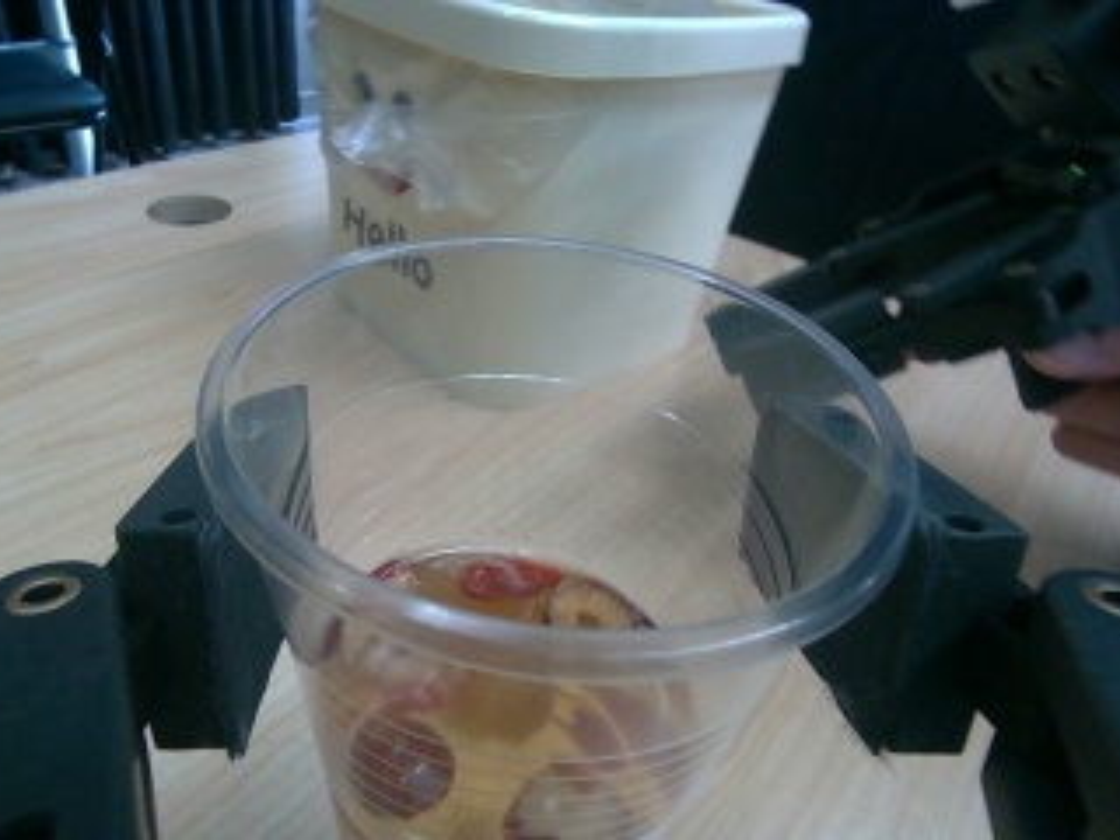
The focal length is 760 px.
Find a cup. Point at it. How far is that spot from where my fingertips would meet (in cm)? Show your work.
Where the fingertips would meet: pixel (526, 471), depth ≈ 11.4 cm
Cup: pixel (460, 638), depth ≈ 6.2 cm
Forward = object depth − fingertip depth = 6.2 − 11.4 = -5.2 cm
Right of the fingertips ≈ -1.0 cm
Down from the fingertips ≈ 1.0 cm
Total distance = √(forward² + right² + down²) = √((-5.2)² + (-1.0)² + 1.0²) = 5.4 cm
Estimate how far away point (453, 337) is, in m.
0.142
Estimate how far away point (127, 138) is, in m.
2.178
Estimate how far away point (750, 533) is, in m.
0.118
